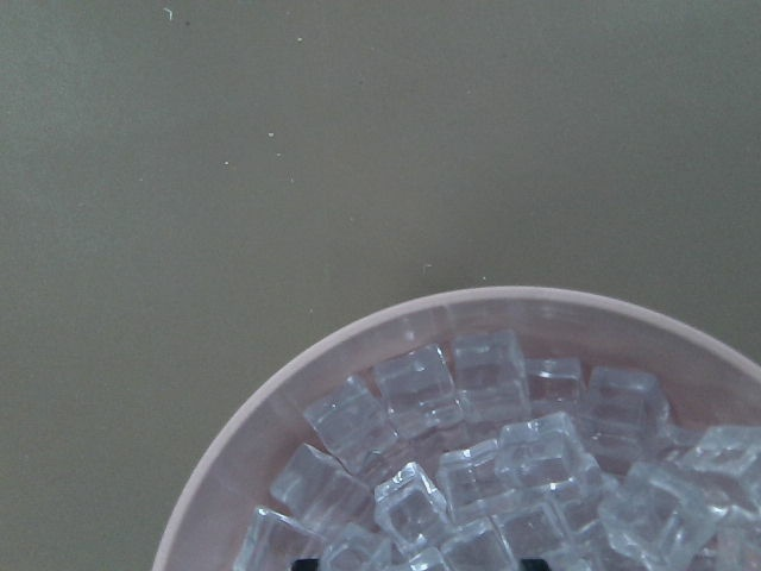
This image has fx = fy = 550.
From the ice at pixel (416,386) to the pink bowl at pixel (711,386) it is 3.4 inches.
In reality, the ice at pixel (416,386) is 0.9 inches wide.
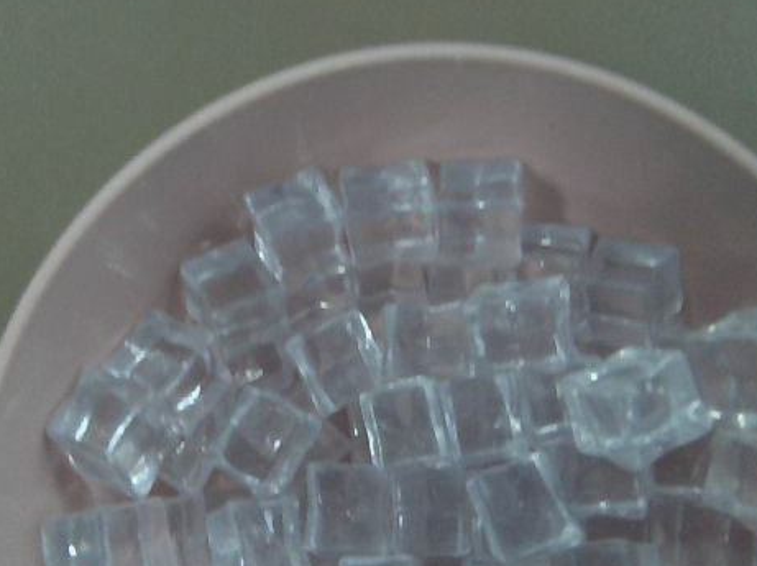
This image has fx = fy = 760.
From the ice at pixel (634,406) to the pink bowl at pixel (624,163) it is 2.3 inches.
